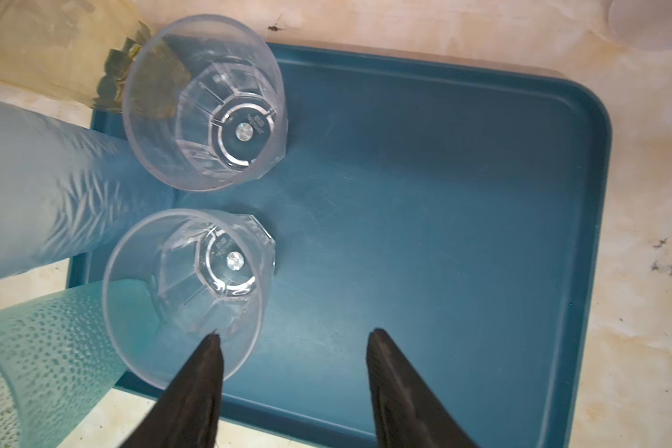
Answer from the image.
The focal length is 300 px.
Q1. Tell me how the hand must move, in its own frame, to be at the frosted tumbler seen at (8,188). Use mm.
A1. Left 114 mm, then up 33 mm, then forward 41 mm

Q2. In a straight line, how far is the tray seen at (429,201) from the fingertips? Use mm.
A2. ~168 mm

